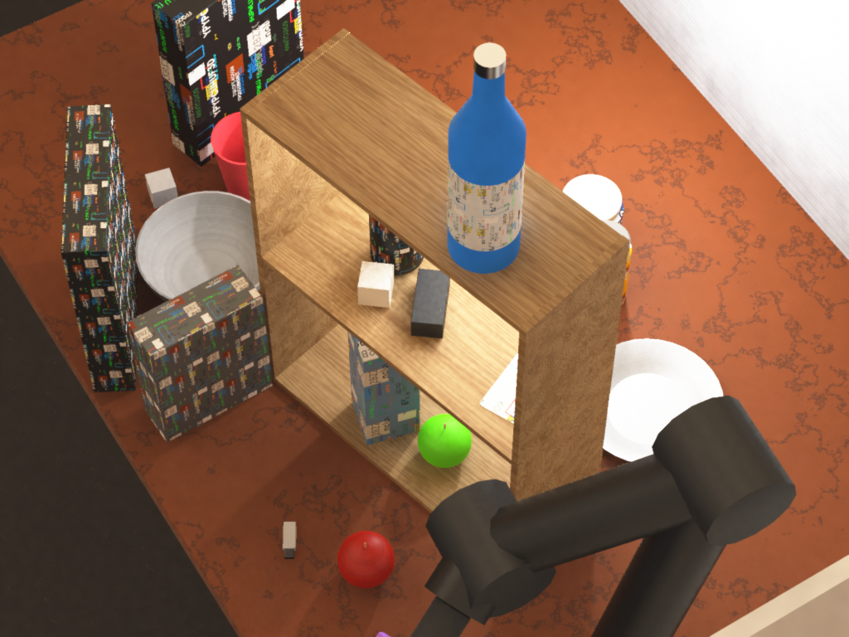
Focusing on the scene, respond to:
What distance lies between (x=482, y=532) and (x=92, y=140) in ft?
2.483

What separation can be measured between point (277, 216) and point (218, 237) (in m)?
0.395

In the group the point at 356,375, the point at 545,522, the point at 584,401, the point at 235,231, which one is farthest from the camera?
the point at 235,231

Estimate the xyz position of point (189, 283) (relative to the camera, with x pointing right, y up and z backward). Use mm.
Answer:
(-312, 47, -2954)

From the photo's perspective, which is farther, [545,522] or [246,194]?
[246,194]

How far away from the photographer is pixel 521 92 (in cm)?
313.9

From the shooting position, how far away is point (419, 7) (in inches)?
127.06

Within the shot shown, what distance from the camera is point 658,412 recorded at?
2.840m

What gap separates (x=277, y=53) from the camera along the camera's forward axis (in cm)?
303.4

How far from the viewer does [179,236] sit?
297.9 cm

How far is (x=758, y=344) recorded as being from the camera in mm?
2902

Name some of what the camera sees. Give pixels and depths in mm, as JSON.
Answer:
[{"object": "plug", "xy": [289, 539], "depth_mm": 2736}, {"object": "box", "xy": [201, 352], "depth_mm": 2713}]

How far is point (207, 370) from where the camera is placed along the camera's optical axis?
2.750 meters

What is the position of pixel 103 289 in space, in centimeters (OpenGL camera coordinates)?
(-38.6, 3.4, -267.2)

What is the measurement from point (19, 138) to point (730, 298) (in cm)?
100.6

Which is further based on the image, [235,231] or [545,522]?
[235,231]

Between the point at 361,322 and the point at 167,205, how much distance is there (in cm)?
47.9

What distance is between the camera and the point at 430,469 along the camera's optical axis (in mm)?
2788
